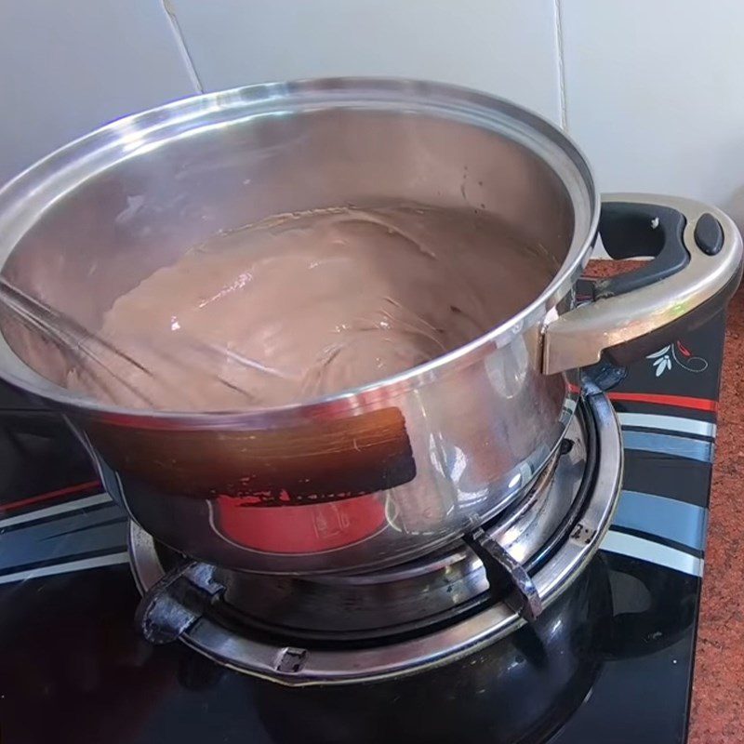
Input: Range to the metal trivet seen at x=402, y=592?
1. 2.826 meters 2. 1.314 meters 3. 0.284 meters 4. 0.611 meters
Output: 4.
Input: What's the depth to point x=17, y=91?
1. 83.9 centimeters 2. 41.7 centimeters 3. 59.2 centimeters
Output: 1.
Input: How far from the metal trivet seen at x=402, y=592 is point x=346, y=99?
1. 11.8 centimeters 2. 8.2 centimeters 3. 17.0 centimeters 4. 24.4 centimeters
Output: 4.
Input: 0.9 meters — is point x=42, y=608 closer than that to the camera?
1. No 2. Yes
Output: 2.
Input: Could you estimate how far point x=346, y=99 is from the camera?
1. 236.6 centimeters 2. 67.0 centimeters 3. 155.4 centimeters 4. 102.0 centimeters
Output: 2.
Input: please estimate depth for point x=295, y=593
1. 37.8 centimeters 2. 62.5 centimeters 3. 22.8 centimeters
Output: 2.
